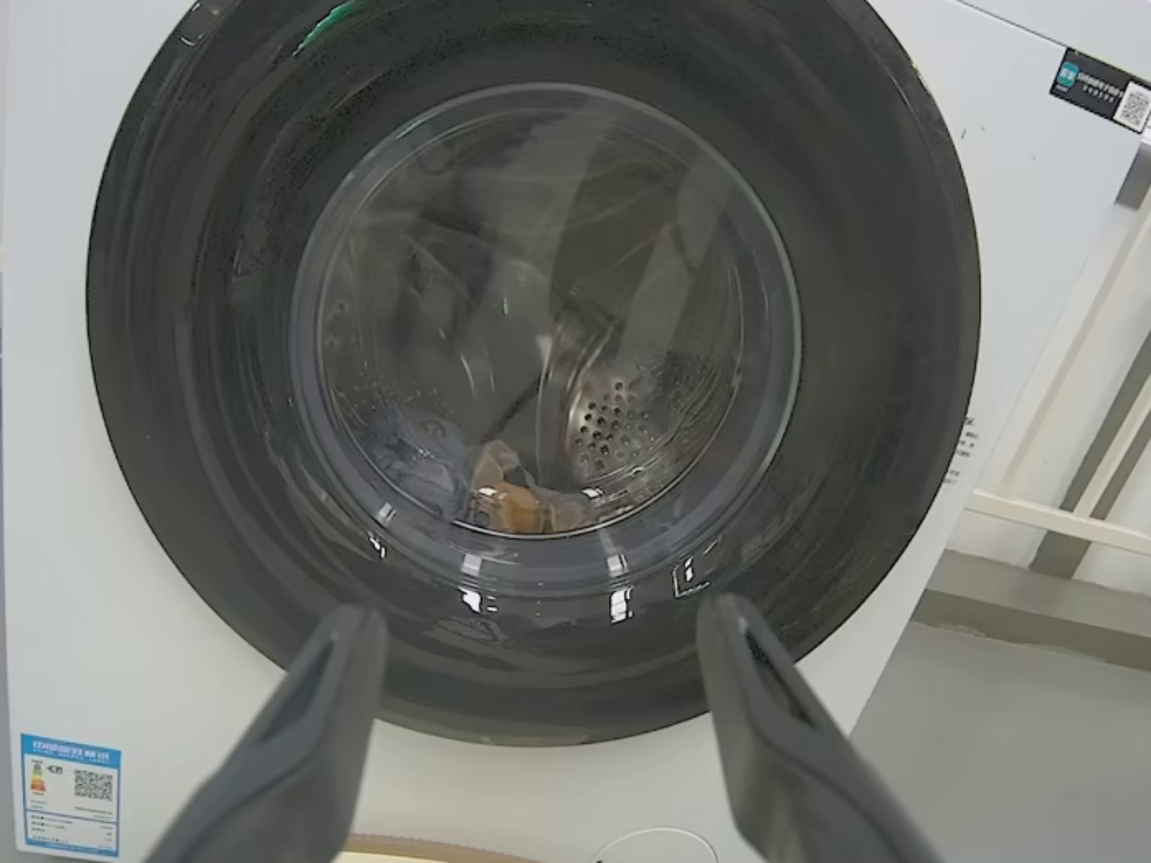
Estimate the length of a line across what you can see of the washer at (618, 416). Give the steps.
Real size: about 57.5 cm
Opposite edges: (4, 416), (1006, 416)
Size in pixels = 1006 - 4 = 1002 px
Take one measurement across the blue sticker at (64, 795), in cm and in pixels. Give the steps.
Real size: about 6.2 cm
Opposite edges: (24, 795), (118, 797)
Size in pixels = sqrt((118 - 24)^2 + (797 - 795)^2) = 94 px
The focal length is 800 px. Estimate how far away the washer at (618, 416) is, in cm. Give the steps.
Depth = focal length * real size / size in pixels = 800 * 57.5 / 1002 = 45.9 cm
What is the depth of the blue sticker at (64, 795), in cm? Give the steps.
Depth = focal length * real size / size in pixels = 800 * 6.2 / 94 = 52.8 cm
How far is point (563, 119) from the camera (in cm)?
40.0
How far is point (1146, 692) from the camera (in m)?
1.357
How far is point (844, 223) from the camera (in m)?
0.408
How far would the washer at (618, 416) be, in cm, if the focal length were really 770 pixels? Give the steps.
Depth = focal length * real size / size in pixels = 770 * 57.5 / 1002 = 44.2 cm
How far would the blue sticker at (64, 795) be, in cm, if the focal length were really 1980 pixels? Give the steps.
Depth = focal length * real size / size in pixels = 1980 * 6.2 / 94 = 130.6 cm
